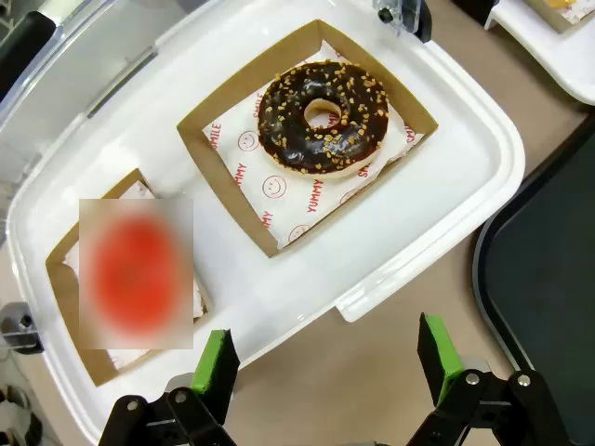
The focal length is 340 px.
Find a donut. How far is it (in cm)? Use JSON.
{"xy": [336, 150], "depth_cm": 21.2}
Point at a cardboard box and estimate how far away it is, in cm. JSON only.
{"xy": [304, 41], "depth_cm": 24.0}
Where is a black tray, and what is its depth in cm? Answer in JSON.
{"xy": [534, 257], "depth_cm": 20.8}
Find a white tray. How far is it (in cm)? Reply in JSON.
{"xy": [453, 181], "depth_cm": 22.2}
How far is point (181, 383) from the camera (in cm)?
10.4
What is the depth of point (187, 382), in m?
0.10
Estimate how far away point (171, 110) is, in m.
0.28
